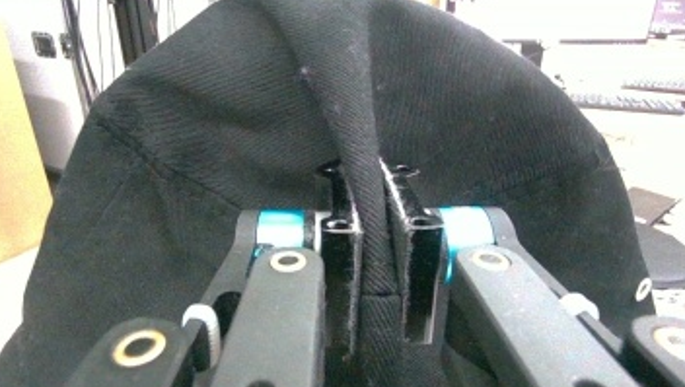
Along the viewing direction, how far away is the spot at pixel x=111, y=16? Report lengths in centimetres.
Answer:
105.1 cm
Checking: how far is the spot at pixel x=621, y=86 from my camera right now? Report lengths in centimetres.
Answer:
144.6 cm
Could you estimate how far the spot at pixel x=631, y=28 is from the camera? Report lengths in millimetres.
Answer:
1326 mm
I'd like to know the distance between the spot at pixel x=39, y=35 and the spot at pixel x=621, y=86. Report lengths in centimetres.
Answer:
246.0 cm
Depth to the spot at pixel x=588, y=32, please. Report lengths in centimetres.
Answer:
135.7 cm
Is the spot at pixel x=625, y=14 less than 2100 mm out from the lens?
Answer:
yes
